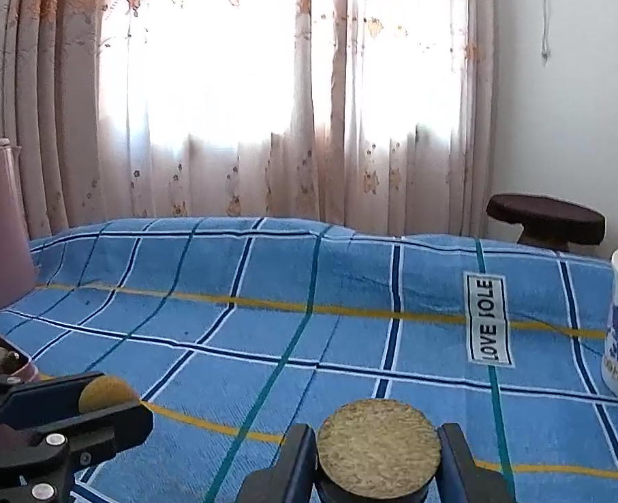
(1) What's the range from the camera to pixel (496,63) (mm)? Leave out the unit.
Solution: 2141
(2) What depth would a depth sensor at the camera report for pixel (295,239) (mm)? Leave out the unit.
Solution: 414
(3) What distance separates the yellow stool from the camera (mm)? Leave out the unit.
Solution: yellow stool not found
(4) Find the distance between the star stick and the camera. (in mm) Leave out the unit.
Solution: can't see any star stick
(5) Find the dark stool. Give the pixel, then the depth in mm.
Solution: (544,213), 1705 mm
